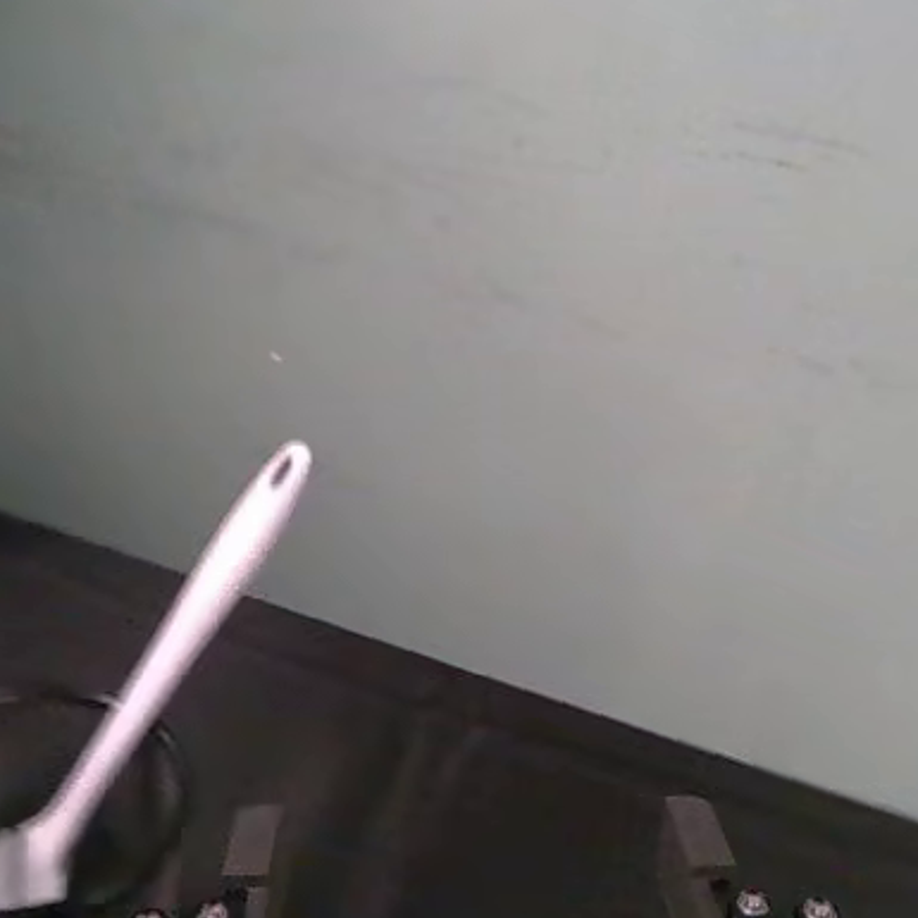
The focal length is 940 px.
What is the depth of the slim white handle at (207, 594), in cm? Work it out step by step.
Physical span ≈ 14.2 cm
Opposite edges: (45, 848), (304, 445)
Span in the image = √((304 - 45)² + (848 - 445)²) = 479 px
Distance = focal length × physical span / span in the image = 940 × 14.2 / 479 = 27.9 cm
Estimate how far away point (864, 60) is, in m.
0.603
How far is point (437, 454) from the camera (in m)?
0.802
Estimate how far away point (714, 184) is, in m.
0.659
